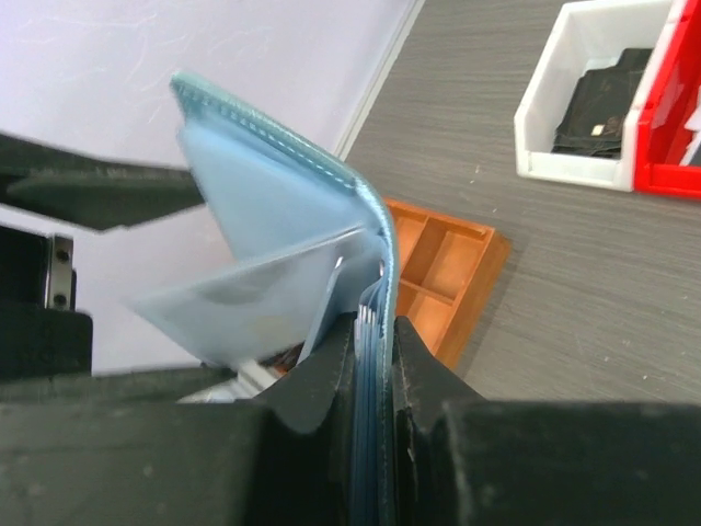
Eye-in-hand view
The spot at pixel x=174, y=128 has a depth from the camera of 66.8 centimeters.
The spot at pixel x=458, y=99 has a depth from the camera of 64.4 centimeters.
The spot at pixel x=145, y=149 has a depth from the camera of 65.2 centimeters.
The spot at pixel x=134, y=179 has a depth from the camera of 17.5 centimeters.
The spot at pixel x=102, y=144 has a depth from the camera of 61.7 centimeters.
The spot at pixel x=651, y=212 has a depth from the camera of 43.4 centimeters.
